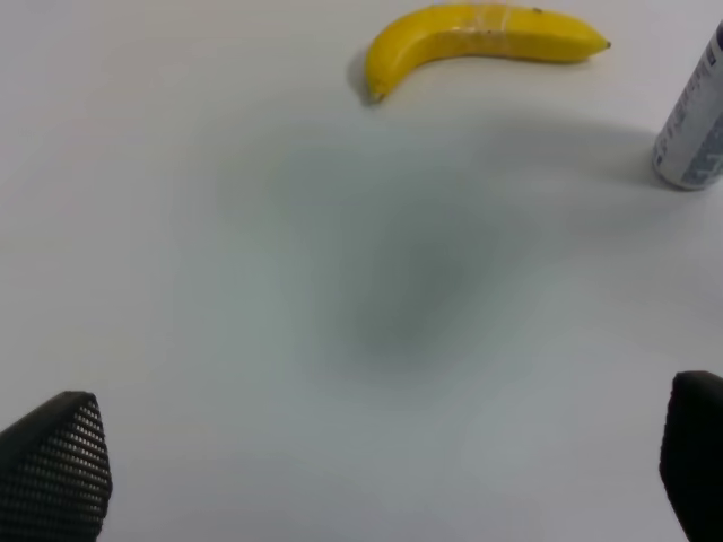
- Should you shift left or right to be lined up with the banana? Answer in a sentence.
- Relative to the end effector, the banana falls on the right.
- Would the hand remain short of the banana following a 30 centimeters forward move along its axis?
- yes
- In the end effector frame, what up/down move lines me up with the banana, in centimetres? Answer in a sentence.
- The gripper's vertical error to the banana, expressed in its own frame, is 3.4 centimeters up.
